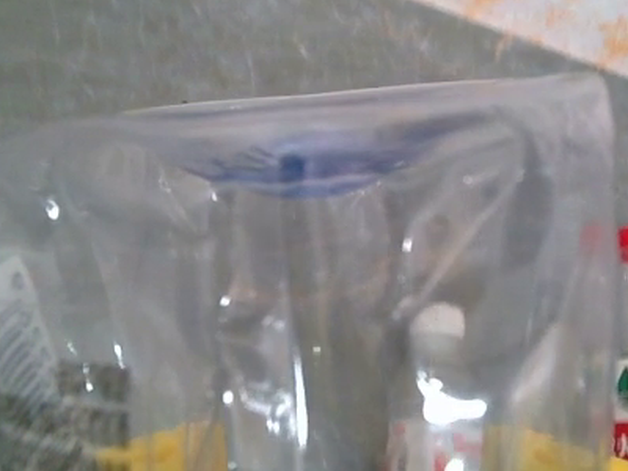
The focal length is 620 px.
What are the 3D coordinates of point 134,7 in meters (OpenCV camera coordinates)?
(-0.132, -0.168, 0.458)

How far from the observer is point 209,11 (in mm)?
474

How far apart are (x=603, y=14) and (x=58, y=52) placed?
449mm

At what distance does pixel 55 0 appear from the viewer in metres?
0.443

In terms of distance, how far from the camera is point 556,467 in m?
0.075

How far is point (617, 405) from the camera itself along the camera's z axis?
37.5 centimetres

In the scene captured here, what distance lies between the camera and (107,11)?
450 millimetres

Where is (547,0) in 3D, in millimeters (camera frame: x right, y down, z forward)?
(206, -207, 530)

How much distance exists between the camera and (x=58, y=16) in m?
0.437

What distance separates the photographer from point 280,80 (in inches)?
18.23

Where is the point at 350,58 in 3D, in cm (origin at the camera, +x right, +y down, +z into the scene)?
(3.0, -14.1, 49.1)

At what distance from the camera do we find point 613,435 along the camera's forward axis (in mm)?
367

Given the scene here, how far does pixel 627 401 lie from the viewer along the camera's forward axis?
37.1cm

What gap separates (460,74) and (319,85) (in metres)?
0.131
